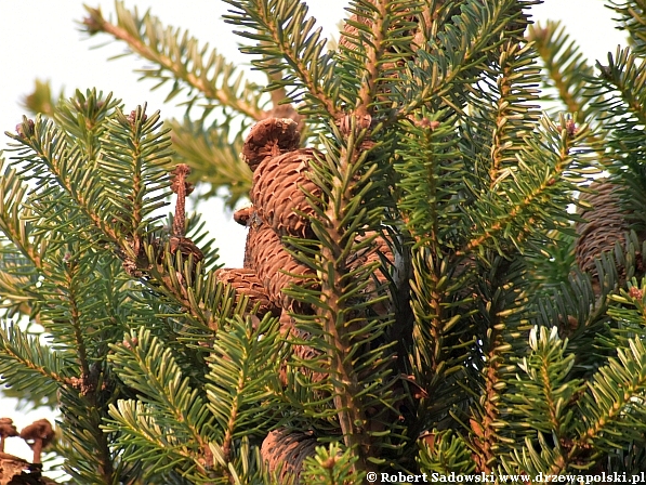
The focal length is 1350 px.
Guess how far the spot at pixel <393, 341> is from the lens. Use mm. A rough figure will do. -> 763
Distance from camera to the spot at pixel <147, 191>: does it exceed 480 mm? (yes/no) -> yes
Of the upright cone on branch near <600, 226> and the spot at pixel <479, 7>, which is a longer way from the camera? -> upright cone on branch near <600, 226>
